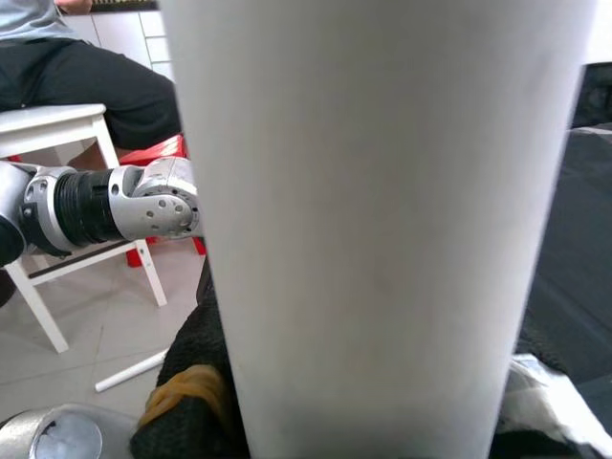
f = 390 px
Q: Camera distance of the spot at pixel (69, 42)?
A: Relative to the camera, the spot at pixel (69, 42) sits at a depth of 105.7 cm.
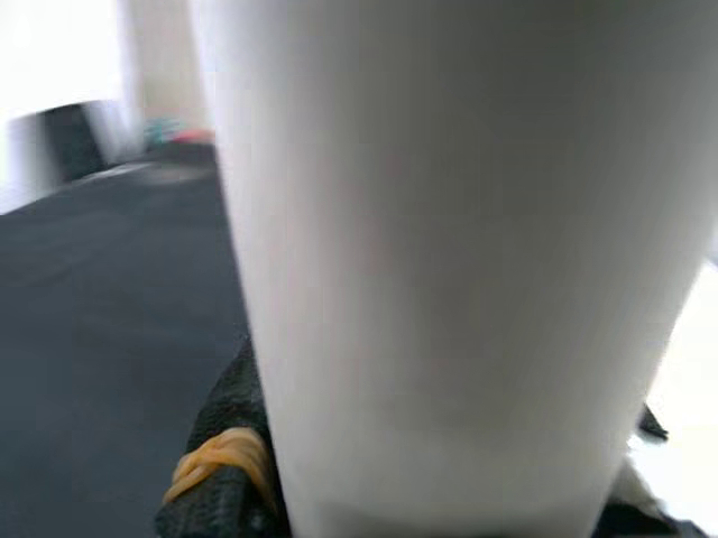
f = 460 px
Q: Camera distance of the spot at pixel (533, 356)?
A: Relative to the camera, the spot at pixel (533, 356) sits at a depth of 4.8 cm.
